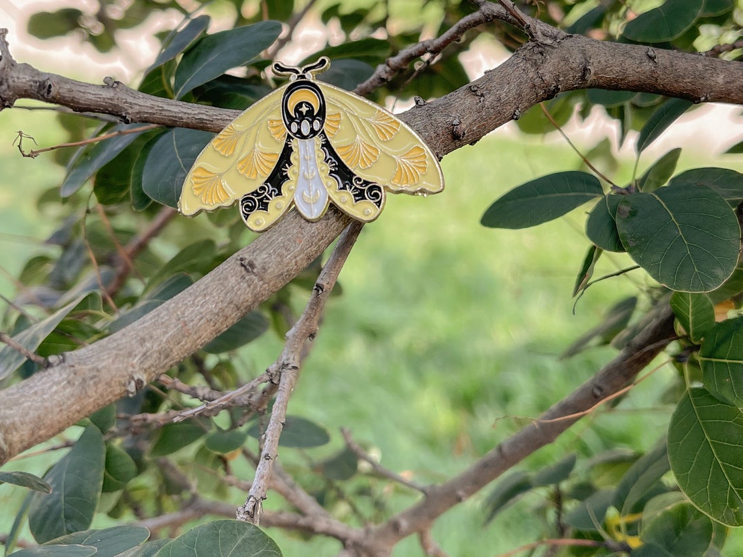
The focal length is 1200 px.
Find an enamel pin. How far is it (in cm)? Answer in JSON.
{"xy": [310, 155], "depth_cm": 24.5}
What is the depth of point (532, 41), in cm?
24.6
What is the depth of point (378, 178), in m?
0.244
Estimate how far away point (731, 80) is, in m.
0.262
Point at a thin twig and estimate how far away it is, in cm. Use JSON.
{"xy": [294, 367], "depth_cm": 21.8}
